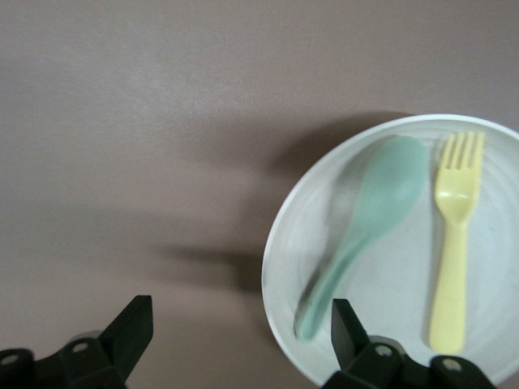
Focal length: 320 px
Input: As seen from the camera, a string stretched from the fork @ (456, 190) to the gripper would run in which direction, right or left?
Output: left
Input: Which direction of camera yaw, left or right, would take the fork @ (456, 190) farther from the middle of the image?
Output: left
